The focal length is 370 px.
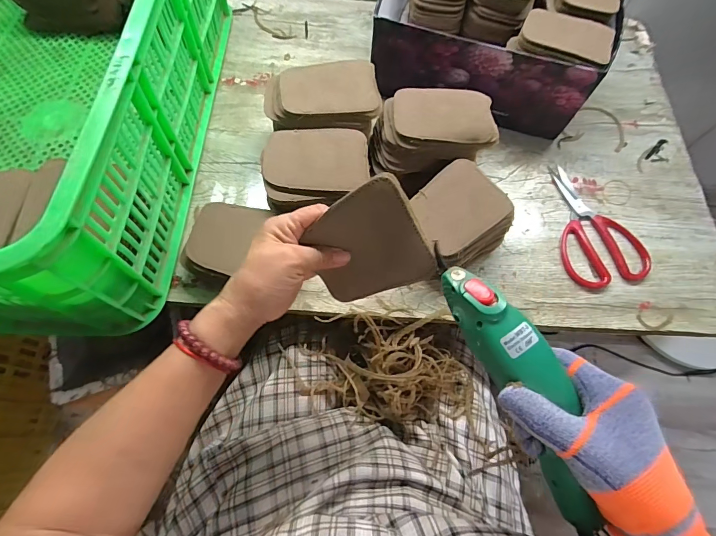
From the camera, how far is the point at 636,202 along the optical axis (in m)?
0.548

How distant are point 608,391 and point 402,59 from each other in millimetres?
489

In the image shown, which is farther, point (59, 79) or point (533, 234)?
point (59, 79)

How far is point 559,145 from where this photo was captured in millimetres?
581

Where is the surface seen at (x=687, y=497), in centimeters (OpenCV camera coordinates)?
(19.4, 13.5, 21.9)

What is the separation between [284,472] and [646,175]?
0.648 m

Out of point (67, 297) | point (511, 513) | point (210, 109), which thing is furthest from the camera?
point (210, 109)

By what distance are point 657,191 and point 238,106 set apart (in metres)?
0.650

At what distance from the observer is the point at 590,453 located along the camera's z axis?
223mm

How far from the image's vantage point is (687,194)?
21.74 inches

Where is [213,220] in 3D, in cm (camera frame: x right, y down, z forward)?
(-16.9, -5.5, 43.4)

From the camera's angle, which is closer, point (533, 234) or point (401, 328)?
point (401, 328)

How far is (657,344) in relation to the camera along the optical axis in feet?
3.364

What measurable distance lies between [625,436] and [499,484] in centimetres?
25.4

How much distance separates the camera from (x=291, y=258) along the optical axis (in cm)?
30.3

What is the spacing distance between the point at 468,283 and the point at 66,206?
0.953 ft

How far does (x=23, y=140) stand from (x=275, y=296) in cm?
50.1

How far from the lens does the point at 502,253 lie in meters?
0.499

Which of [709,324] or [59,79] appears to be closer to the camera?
[709,324]

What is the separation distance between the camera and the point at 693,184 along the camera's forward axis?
1.833ft

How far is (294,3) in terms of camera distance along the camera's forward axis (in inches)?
27.39

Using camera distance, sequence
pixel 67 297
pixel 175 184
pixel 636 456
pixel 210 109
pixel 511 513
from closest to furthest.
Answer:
pixel 636 456
pixel 67 297
pixel 511 513
pixel 175 184
pixel 210 109

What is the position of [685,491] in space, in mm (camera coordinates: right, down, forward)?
(194, 132, 220)
